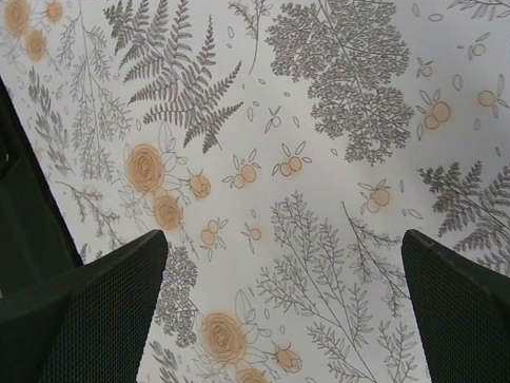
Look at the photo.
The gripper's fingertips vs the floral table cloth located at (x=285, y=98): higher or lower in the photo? In the photo, the gripper's fingertips appear lower than the floral table cloth located at (x=285, y=98).
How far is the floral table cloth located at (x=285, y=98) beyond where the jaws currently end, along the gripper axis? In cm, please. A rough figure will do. About 14 cm along the axis.
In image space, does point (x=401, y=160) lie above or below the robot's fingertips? Point (x=401, y=160) appears above the robot's fingertips in the 2D image.
